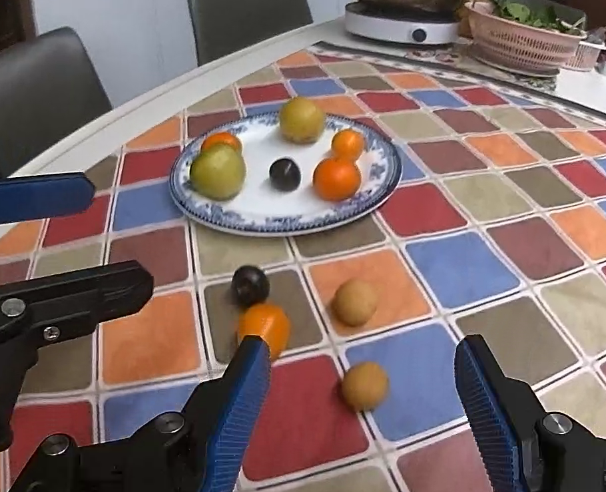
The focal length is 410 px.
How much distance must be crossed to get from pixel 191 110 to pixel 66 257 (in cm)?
27.5

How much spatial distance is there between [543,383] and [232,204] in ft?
0.89

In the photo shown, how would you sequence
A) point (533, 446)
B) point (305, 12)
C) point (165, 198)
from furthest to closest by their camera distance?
point (305, 12), point (165, 198), point (533, 446)

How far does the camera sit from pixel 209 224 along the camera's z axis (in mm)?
306

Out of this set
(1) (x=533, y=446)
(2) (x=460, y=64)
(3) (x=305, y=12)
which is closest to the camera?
(1) (x=533, y=446)

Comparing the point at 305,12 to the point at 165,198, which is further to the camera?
the point at 305,12

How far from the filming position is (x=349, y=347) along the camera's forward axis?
239 millimetres

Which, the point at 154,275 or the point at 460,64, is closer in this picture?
the point at 154,275

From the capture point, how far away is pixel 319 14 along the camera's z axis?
65.56 inches

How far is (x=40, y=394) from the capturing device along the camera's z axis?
0.700ft

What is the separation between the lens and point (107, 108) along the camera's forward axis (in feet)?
2.69

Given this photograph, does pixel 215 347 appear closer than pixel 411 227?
Yes

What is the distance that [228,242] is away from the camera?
0.31m

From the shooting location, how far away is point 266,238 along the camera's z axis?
12.38 inches

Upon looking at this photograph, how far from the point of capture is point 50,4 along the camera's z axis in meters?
0.72

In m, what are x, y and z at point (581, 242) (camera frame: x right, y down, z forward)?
(0.238, -0.002, 0.296)

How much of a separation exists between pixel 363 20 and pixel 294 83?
273 mm

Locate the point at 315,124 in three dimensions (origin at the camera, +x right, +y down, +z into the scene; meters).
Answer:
(0.011, -0.121, 0.396)

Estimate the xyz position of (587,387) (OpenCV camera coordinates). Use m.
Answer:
(0.173, 0.091, 0.199)

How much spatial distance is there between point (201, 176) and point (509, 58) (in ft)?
1.93

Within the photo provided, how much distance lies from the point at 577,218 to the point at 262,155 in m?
0.31

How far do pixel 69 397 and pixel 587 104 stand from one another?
0.79m

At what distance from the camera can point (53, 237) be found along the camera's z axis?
326mm
